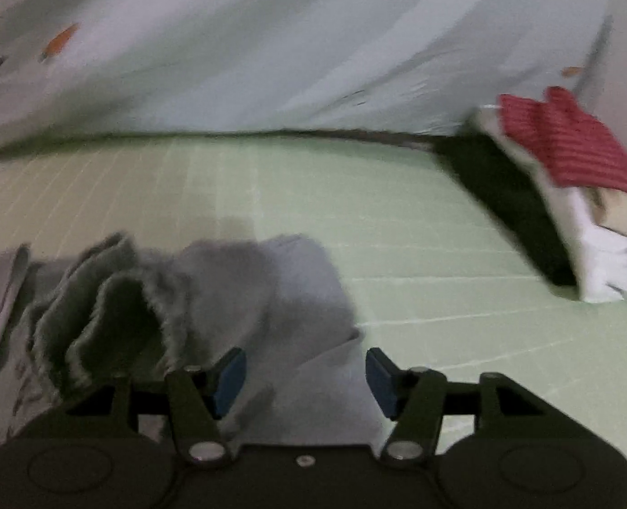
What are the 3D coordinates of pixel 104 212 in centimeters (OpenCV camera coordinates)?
(-20.5, -4.3, 28.3)

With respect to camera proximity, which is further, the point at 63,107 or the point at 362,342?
the point at 63,107

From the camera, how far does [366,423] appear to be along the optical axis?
0.157m

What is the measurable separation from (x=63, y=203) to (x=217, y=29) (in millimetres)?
272

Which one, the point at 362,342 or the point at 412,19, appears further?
the point at 412,19

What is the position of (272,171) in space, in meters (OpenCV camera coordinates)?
(-0.049, -0.101, 0.400)

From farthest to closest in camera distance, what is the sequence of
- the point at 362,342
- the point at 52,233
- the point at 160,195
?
the point at 160,195, the point at 52,233, the point at 362,342

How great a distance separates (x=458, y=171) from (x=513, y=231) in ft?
0.489

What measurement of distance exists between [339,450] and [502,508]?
32 mm

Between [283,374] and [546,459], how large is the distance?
0.509ft

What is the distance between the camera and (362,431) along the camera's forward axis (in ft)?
0.502

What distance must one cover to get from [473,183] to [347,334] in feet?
1.256

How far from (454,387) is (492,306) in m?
0.246

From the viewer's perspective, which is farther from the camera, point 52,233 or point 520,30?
point 520,30

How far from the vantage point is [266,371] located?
182 mm

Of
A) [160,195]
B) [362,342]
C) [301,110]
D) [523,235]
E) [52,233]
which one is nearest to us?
[362,342]

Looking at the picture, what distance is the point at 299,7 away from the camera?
12.95 inches

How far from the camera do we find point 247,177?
0.378m

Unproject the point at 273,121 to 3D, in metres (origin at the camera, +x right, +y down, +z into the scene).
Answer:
(-0.055, -0.185, 0.440)

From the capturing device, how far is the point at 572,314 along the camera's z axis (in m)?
0.304

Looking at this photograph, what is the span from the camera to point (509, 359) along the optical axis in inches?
9.43

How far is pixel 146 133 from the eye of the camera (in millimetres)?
429

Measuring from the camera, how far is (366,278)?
0.914 ft
